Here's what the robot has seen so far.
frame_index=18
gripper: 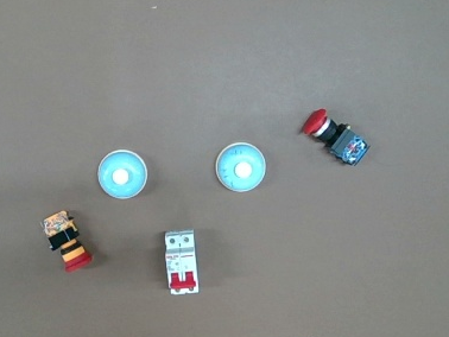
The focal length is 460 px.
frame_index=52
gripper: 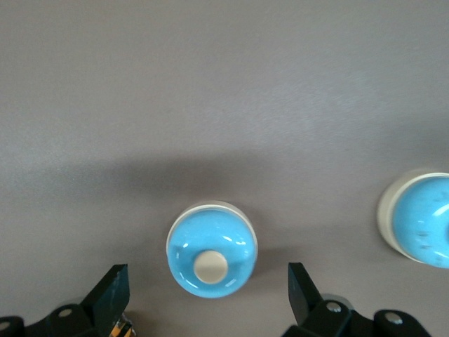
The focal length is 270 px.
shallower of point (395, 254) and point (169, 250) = Point (169, 250).
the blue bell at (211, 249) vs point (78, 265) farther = Point (78, 265).
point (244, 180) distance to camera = 19.8 cm.
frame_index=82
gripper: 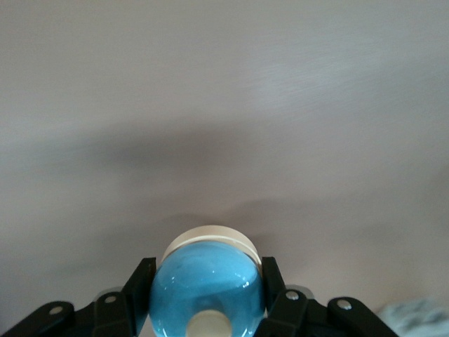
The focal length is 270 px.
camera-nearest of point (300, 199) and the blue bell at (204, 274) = The blue bell at (204, 274).
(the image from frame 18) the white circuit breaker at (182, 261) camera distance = 55.8 cm.
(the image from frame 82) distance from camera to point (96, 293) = 21.2 cm.
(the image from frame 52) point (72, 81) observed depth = 19.5 cm.
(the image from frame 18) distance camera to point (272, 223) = 62.1 cm.
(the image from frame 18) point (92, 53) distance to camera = 58.7 cm.
